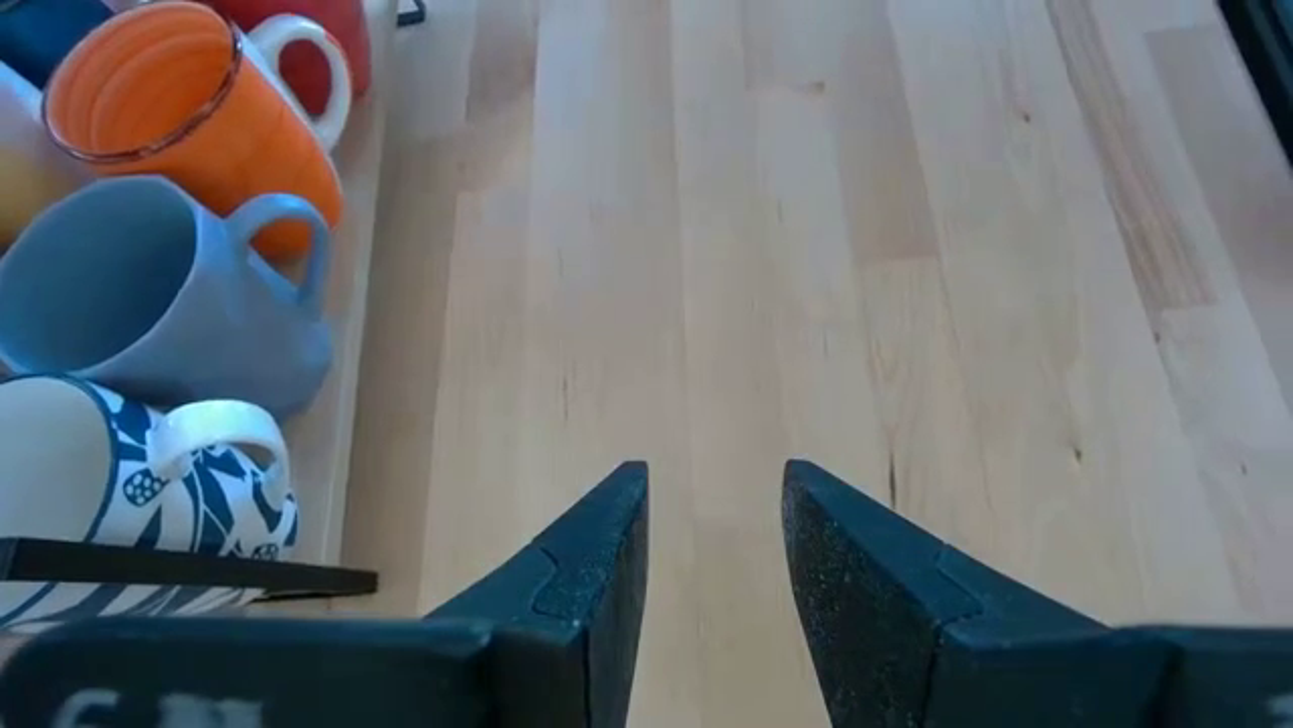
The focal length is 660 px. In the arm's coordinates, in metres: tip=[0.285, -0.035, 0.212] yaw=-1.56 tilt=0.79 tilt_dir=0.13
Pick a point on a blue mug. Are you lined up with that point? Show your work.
Blue mug: at (209, 346)
Where the gripper would land if it went straight down: (734, 605)
Error right in the image ≈ -0.196 m
Error up in the image ≈ 0.087 m
Image right, in the arm's axes = (cos(yaw), sin(yaw)) = (cos(-1.56), sin(-1.56)) = (0.011, -1.000)
Image up, in the arm's axes = (-sin(yaw), cos(yaw)) = (1.000, 0.011)
Move = error right × image right + error up × image up = -0.196 × (0.011, -1.000) + 0.087 × (1.000, 0.011) = (0.085, 0.197) m
Target = tip + move = (0.285, -0.035) + (0.085, 0.197) = (0.370, 0.162) m
Distance to move = √(0.085² + 0.197²) = 0.215 m
Lined up (within 0.02 m)? 0.215 ≥ 0.02, so no
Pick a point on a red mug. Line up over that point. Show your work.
Red mug: at (312, 83)
Where the gripper would land if it went straight down: (734, 605)
Error right in the image ≈ -0.202 m
Error up in the image ≈ 0.249 m
Image right, in the arm's axes = (cos(yaw), sin(yaw)) = (cos(-1.56), sin(-1.56)) = (0.011, -1.000)
Image up, in the arm's axes = (-sin(yaw), cos(yaw)) = (1.000, 0.011)
Move = error right × image right + error up × image up = -0.202 × (0.011, -1.000) + 0.249 × (1.000, 0.011) = (0.247, 0.205) m
Target = tip + move = (0.285, -0.035) + (0.247, 0.205) = (0.532, 0.170) m
Distance to move = √(0.247² + 0.205²) = 0.321 m
Lined up before moving (within 0.02 m)? 0.321 ≥ 0.02, so no
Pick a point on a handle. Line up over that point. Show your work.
Handle: at (312, 33)
Where the gripper would land if it went straight down: (734, 605)
Error right in the image ≈ -0.182 m
Error up in the image ≈ 0.246 m
Image right, in the arm's axes = (cos(yaw), sin(yaw)) = (cos(-1.56), sin(-1.56)) = (0.011, -1.000)
Image up, in the arm's axes = (-sin(yaw), cos(yaw)) = (1.000, 0.011)
Move = error right × image right + error up × image up = -0.182 × (0.011, -1.000) + 0.246 × (1.000, 0.011) = (0.244, 0.185) m
Target = tip + move = (0.285, -0.035) + (0.244, 0.185) = (0.529, 0.150) m
Distance to move = √(0.244² + 0.185²) = 0.306 m
Lined up before moving (within 0.02 m)? 0.306 ≥ 0.02, so no
